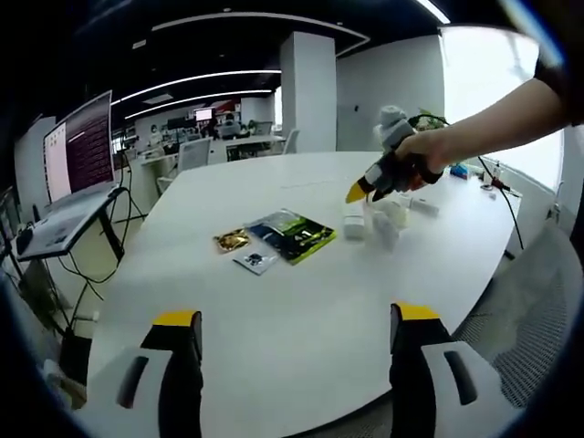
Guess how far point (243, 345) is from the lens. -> 17.5 centimetres
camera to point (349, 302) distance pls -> 22.7 centimetres
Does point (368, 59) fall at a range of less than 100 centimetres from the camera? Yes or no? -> no
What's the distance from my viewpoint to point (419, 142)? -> 23.4 centimetres
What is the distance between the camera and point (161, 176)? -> 222.2 centimetres
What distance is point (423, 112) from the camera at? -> 83.0 centimetres
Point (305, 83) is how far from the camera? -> 248.1 centimetres
